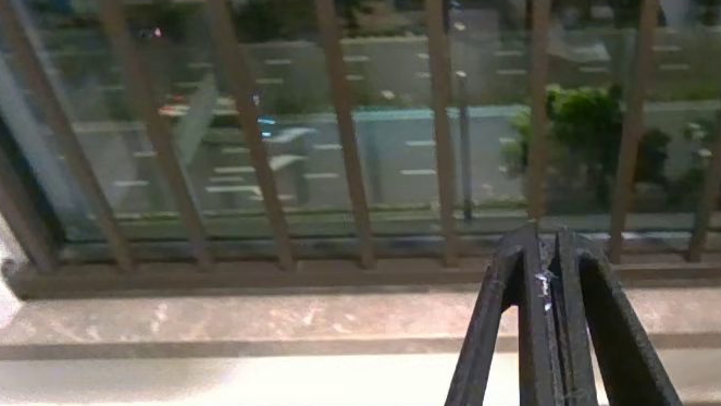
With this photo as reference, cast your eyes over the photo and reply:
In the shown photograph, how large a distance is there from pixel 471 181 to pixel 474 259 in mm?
135

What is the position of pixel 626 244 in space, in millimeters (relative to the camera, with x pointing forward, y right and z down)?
(1084, 421, 62)

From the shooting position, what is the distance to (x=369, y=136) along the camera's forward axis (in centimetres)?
102.8

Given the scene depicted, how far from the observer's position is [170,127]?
107.0cm

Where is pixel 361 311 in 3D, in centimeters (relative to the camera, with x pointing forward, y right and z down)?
(114.3, 0.3, 17.3)

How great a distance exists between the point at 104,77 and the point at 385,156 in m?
0.386

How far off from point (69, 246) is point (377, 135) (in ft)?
1.924

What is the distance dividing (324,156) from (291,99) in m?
0.097

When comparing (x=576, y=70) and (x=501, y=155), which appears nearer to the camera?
(x=576, y=70)

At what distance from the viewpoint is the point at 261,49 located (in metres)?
0.968

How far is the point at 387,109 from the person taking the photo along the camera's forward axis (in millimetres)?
1000

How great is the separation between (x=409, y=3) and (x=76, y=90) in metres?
0.482

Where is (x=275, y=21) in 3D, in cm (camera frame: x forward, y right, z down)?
(93.9, -10.0, -22.2)

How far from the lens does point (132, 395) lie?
130.1cm

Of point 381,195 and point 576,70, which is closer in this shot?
point 576,70

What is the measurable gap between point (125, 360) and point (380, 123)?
1.999 ft

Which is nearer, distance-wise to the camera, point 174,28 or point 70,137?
point 174,28

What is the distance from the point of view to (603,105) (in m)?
0.945

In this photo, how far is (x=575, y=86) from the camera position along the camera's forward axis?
933mm

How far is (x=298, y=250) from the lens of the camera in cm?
117.2

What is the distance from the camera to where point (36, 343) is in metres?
1.190
